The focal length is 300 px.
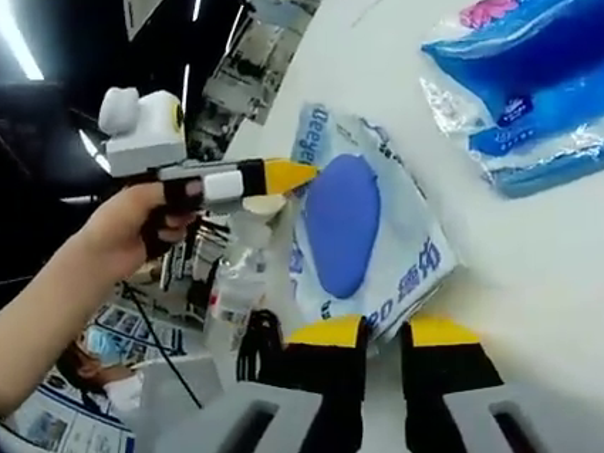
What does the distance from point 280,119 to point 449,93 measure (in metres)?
0.518

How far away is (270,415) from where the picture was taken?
0.208ft

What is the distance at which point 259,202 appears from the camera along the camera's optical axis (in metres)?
0.318

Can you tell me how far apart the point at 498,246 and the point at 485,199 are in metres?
0.021

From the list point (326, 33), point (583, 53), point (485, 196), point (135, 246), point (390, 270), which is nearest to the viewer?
point (583, 53)

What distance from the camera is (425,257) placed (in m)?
0.106

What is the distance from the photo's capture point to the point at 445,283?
10.9cm

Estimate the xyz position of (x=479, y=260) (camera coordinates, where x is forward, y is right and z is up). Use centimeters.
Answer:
(9.6, 6.4, -1.5)

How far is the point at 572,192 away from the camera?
2.55 inches

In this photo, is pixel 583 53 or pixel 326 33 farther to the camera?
pixel 326 33

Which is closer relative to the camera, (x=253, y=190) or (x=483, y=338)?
(x=483, y=338)

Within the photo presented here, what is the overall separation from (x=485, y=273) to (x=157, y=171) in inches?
9.33

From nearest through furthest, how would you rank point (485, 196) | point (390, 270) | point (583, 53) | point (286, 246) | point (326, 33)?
point (583, 53), point (485, 196), point (390, 270), point (286, 246), point (326, 33)

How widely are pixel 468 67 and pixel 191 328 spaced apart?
4.663m

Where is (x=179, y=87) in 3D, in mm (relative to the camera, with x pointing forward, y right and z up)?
(4758, -2388, 2371)

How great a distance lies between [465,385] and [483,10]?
0.162 metres

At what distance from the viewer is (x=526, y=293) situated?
0.075 metres

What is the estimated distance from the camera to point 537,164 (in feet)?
0.241

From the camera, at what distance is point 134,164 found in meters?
0.214

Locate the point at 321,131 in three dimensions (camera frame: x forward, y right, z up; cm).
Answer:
(24.5, 1.5, 8.1)

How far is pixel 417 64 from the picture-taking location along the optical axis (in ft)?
0.557

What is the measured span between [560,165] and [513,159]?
0.018 metres

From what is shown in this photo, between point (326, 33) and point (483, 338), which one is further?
point (326, 33)
